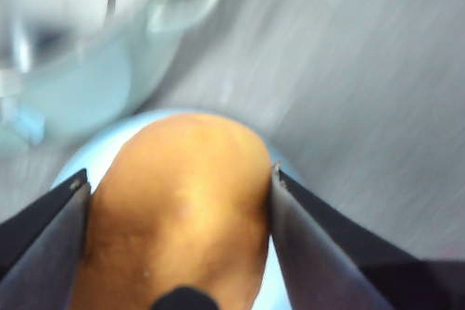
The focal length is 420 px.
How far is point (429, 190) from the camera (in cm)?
32.7
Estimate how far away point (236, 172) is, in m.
0.111
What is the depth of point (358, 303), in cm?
7.8
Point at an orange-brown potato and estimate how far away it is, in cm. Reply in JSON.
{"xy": [178, 216], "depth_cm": 10.0}
